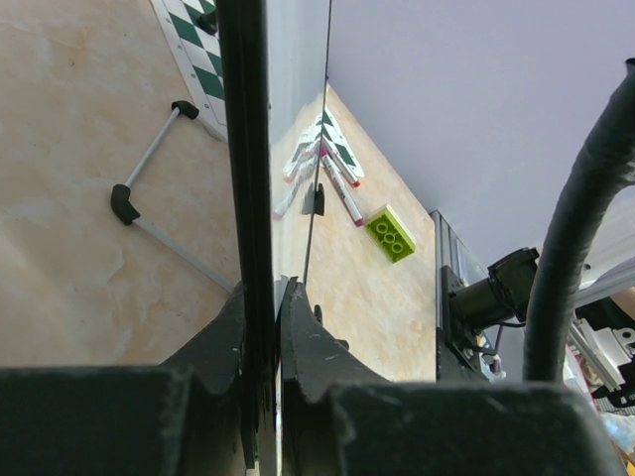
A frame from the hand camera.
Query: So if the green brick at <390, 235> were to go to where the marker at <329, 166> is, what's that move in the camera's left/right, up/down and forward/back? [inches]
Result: Left: 2.9 in, up: 3.5 in and forward: 0.4 in.
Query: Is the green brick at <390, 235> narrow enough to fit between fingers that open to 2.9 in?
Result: Yes.
